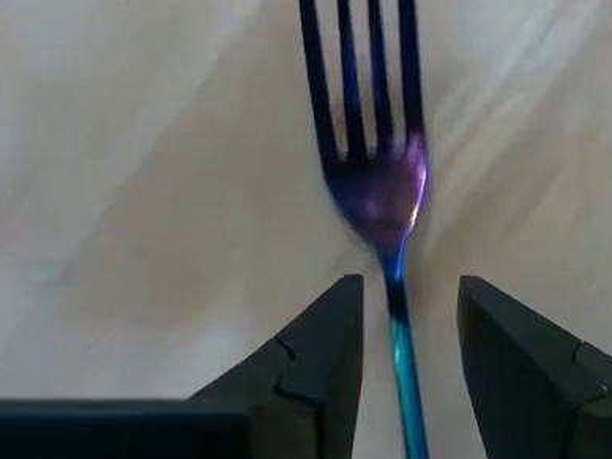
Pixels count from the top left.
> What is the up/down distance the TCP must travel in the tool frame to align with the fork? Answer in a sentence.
It's 2.4 centimeters up.
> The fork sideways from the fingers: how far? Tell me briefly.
0.9 centimeters to the left, more or less.
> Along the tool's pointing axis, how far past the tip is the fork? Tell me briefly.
Estimated 1.4 centimeters.
